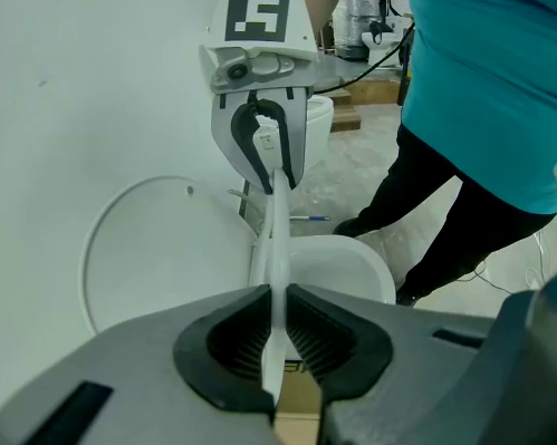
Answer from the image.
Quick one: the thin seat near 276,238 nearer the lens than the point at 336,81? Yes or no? yes
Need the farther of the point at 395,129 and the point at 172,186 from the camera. It's the point at 395,129.
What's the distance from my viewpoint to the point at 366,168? It's about 106.3 centimetres away.
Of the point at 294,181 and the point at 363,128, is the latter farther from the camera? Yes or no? yes
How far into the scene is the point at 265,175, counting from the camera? Estimated at 16.3 centimetres.
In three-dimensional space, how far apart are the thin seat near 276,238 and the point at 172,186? ~22.9 centimetres
